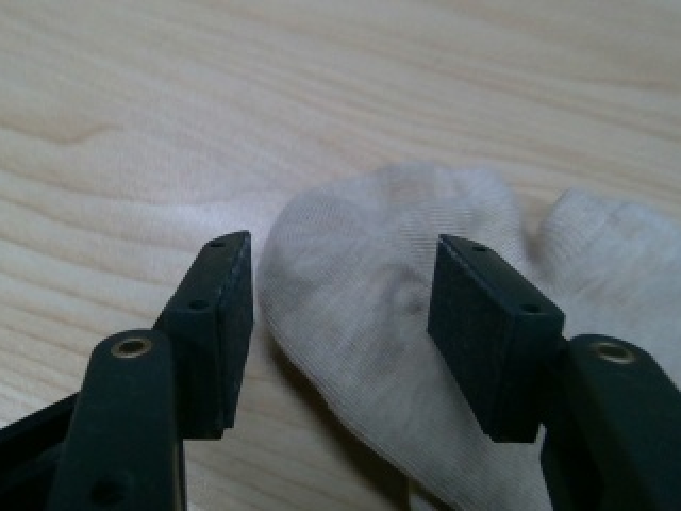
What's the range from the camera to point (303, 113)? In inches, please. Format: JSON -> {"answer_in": 5.9}
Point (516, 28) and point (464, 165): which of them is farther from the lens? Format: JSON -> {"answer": "point (516, 28)"}
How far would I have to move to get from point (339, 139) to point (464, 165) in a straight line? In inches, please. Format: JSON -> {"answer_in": 1.6}
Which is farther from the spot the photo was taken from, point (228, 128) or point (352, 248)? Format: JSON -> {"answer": "point (228, 128)"}
